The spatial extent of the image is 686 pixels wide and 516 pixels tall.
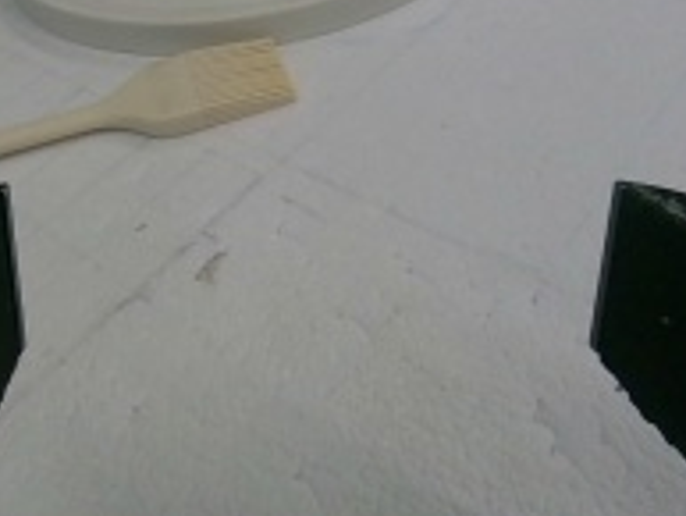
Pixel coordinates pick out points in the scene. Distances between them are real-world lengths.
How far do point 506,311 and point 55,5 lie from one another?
18.8 cm

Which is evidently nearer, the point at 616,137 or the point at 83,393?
the point at 83,393

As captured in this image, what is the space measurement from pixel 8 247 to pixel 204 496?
0.074 meters

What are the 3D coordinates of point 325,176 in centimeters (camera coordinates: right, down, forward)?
(-0.5, -2.2, 20.6)

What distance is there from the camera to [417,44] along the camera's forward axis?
0.243 metres

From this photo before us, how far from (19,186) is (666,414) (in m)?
0.177

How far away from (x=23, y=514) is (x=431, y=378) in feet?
0.281

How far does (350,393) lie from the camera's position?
0.162 metres

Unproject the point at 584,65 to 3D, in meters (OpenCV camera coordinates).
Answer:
(0.068, -0.055, 0.230)

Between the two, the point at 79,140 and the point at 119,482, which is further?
the point at 79,140

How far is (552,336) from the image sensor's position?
0.169 meters

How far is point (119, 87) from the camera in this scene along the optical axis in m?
0.231

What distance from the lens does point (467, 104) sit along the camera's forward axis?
22.2 centimetres

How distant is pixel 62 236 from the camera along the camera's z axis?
197 mm

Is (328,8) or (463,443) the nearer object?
(463,443)

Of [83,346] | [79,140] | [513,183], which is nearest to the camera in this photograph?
[83,346]

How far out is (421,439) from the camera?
6.11 inches

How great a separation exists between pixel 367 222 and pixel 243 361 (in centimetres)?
4.9

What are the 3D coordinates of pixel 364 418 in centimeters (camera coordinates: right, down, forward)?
(0.4, 3.2, 15.9)

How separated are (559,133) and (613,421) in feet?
0.277

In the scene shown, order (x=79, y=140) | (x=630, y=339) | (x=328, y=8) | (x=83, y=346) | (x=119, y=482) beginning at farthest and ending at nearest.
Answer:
(x=328, y=8) > (x=79, y=140) > (x=83, y=346) > (x=119, y=482) > (x=630, y=339)

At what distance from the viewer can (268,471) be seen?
0.152 metres

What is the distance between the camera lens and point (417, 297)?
0.177 meters
